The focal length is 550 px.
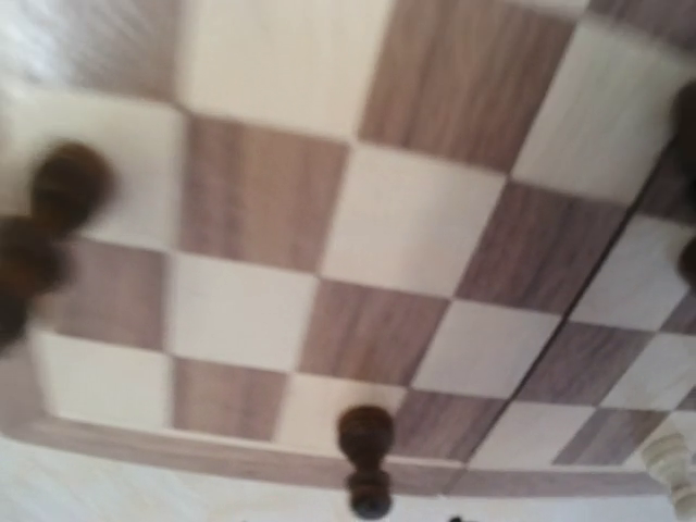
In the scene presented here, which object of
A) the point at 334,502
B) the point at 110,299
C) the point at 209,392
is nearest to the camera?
the point at 110,299

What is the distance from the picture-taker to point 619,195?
0.338 feet

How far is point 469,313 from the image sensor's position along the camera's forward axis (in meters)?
0.12

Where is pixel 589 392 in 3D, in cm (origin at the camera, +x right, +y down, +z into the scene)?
(6.8, 3.6, 14.4)

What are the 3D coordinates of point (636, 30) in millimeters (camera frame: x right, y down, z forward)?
(49, -38, 81)

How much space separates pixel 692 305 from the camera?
0.408ft

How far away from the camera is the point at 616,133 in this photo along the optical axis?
0.309 feet

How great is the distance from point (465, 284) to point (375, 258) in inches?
0.83

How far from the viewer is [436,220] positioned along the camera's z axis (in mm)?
106

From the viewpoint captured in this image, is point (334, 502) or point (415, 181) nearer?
point (415, 181)

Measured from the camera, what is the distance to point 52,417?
0.14 meters

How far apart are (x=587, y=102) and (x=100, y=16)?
82 mm

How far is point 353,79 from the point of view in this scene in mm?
87

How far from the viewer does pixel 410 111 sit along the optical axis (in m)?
0.09

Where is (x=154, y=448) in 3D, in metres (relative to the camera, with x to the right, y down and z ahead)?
(-0.055, 0.055, 0.153)

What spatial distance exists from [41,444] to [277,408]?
77 mm

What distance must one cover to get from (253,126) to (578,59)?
2.19 inches

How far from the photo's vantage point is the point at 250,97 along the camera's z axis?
8.9 cm

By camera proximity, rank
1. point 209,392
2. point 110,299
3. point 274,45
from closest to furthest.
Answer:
point 274,45 < point 110,299 < point 209,392

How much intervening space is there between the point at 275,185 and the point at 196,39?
1.17 inches

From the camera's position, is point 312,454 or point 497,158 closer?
point 497,158

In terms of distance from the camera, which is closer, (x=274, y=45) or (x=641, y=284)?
(x=274, y=45)
